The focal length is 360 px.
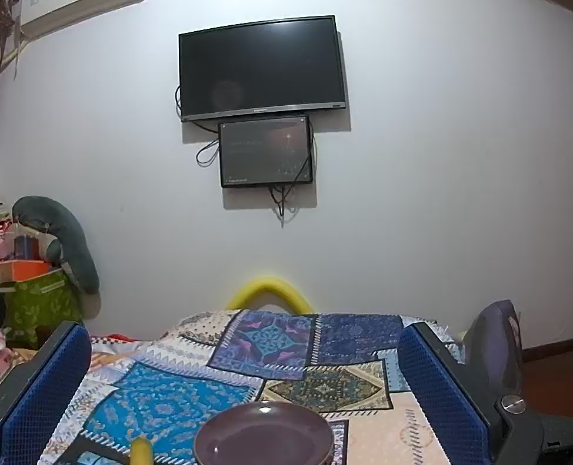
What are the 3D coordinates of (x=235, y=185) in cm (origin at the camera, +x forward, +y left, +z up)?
(154.1, 21.7, 20.2)

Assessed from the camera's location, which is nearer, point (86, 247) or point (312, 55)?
point (312, 55)

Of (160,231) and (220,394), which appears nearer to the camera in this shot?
(220,394)

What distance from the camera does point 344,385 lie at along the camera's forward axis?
0.662 m

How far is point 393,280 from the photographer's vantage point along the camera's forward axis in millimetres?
1606

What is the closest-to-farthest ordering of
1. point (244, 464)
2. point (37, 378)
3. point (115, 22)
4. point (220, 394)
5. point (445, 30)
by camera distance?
point (37, 378), point (244, 464), point (220, 394), point (445, 30), point (115, 22)

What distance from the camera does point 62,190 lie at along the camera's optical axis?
169.3 cm

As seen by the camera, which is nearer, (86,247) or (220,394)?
(220,394)

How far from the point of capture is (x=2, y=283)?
4.197 ft

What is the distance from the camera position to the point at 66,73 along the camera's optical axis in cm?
162.7

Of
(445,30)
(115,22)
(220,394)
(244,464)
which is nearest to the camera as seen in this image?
(244,464)

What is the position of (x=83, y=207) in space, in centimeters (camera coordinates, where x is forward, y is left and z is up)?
(169.0, 105.4, 12.8)

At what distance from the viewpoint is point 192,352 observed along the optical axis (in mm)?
749

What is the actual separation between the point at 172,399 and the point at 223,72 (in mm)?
1366

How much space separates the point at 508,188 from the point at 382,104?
2.401ft

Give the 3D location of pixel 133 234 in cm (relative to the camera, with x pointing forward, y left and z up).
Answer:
(168.4, 75.2, -1.3)

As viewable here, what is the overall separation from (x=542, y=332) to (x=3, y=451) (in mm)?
2179

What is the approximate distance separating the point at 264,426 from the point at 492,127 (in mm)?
1611

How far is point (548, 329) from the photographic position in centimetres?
157.1

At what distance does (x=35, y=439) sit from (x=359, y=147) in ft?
5.222

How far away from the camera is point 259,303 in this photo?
64.84 inches

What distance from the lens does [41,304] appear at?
1391 millimetres

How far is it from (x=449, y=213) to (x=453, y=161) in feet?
0.761
